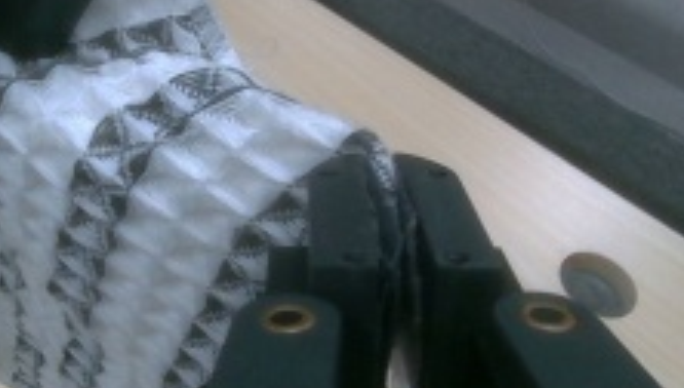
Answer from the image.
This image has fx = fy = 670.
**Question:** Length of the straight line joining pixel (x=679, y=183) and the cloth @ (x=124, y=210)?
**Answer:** 1.526 metres

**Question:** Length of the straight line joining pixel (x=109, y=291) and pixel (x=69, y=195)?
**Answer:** 0.020 metres

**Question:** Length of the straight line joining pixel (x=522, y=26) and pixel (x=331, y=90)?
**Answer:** 1.359 metres

